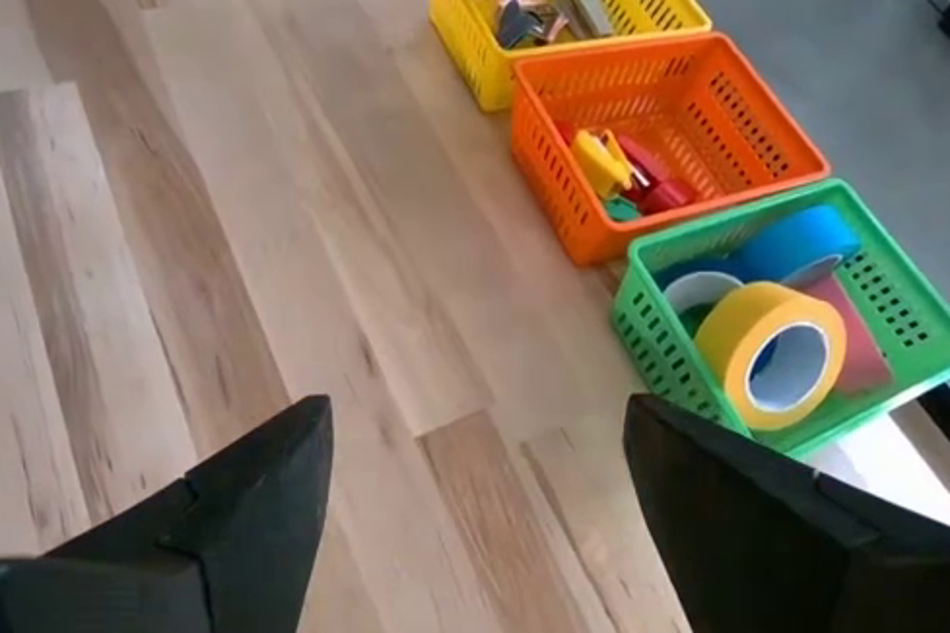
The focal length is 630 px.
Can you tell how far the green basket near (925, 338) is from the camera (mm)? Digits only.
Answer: 311
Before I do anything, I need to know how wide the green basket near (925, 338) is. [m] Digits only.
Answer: 0.149
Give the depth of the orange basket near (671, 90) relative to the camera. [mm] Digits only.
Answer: 399
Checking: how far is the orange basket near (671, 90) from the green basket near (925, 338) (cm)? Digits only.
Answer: 20.1
